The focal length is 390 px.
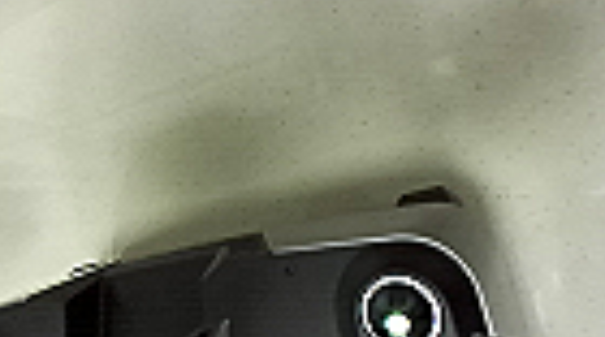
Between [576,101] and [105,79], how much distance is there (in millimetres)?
815

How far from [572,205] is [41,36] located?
107.0cm

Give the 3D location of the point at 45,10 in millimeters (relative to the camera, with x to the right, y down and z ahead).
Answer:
(-588, -362, 878)

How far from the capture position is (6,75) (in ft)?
3.039

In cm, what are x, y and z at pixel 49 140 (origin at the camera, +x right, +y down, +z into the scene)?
(-56.9, -6.4, 85.9)

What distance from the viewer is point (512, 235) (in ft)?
1.649

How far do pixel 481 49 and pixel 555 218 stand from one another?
0.241 m

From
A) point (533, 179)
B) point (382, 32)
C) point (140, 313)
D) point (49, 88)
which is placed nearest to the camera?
point (140, 313)

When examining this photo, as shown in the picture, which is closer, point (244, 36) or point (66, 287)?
point (66, 287)

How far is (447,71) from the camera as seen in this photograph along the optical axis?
1.842 ft

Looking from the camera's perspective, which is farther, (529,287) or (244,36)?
(244,36)

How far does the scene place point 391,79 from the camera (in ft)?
1.933

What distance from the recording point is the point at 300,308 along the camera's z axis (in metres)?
0.311

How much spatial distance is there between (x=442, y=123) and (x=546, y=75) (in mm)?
136

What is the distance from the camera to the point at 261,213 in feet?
2.126

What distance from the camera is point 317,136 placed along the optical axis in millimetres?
624

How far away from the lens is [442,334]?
0.266 meters

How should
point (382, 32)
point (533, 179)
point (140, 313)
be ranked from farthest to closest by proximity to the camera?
point (382, 32) → point (533, 179) → point (140, 313)

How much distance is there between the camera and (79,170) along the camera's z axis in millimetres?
820

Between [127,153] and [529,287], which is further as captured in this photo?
[127,153]

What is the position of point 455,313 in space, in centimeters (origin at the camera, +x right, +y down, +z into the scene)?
(10.4, 9.8, 26.6)

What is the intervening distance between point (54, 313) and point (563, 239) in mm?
606

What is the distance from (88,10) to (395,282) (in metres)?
0.873
